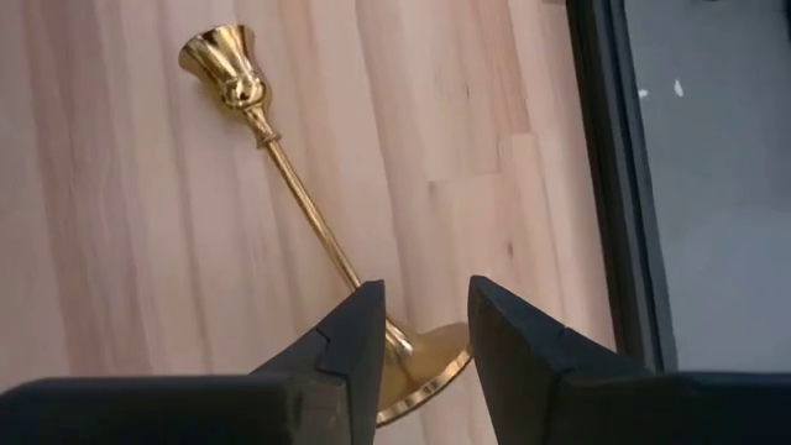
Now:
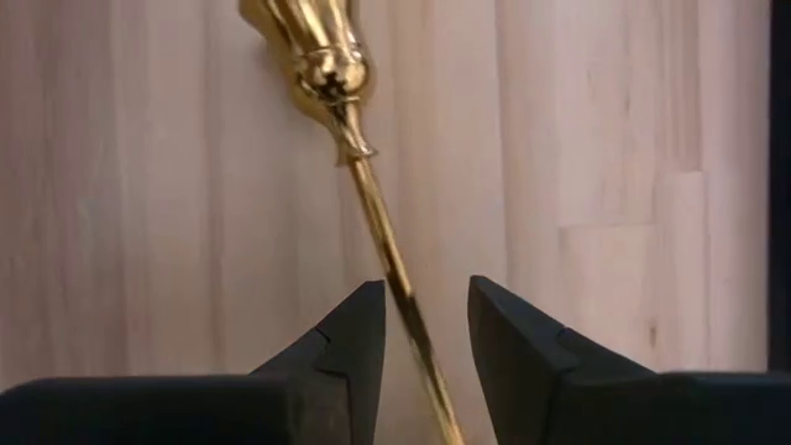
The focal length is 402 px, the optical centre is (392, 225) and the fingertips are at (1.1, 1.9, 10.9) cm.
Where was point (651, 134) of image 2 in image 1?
[489, 111]
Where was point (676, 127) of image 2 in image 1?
[507, 104]
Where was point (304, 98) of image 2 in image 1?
[228, 110]
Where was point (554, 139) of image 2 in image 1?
[415, 121]
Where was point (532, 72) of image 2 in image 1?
[392, 77]
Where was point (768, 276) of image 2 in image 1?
[594, 197]
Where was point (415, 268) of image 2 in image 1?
[325, 216]
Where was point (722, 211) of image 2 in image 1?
[552, 158]
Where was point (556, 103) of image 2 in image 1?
[413, 96]
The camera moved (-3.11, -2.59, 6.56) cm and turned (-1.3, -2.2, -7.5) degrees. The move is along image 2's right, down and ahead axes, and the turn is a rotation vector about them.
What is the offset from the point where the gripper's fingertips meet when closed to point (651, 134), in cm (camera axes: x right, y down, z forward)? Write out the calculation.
Match in image 1: (489, 111)
Lens distortion: small
Without the rotation = (489, 111) rotated by (1.3, 2.2, 7.5) degrees = (521, 115)
Shift in x = 521 - 651 = -130 px
Pixels from centre = 521 - 392 = 129 px
Depth = (focal length * move right - pixels from centre * move ahead) / shift = (402 * (-3.11) - 129 * 6.56) / (-130) = (-1250.22 - 846.24) / (-130) = -2096.46 / (-130) = 16.1 cm
Right of the camera ~ 10.5 cm
Down from the camera ~ -3.7 cm
From the fingertips = (right, down, depth) - fingertips = (10.5, -3.7, 16.1) - (1.1, 1.9, 10.9) = (9.4, -5.6, 5.2) cm
Would the fingertips close on that exact spot? no
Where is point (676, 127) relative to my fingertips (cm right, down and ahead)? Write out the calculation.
Match in image 1: (507, 104)
Lens distortion: small
Without the rotation = (507, 104) rotated by (1.3, 2.2, 7.5) degrees = (540, 110)
Shift in x = 540 - 676 = -136 px
Pixels from centre = 540 - 392 = 148 px
Depth = (focal length * move right - pixels from centre * move ahead) / shift = (402 * (-3.11) - 148 * 6.56) / (-136) = (-1250.22 - 970.88) / (-136) = -2221.1 / (-136) = 16.3 cm
Right of the camera ~ 11.7 cm
Down from the camera ~ -4.0 cm
From the fingertips = (right, down, depth) - fingertips = (11.7, -4.0, 16.3) - (1.1, 1.9, 10.9) = (10.6, -5.9, 5.4) cm
Would the fingertips close on that exact spot? no
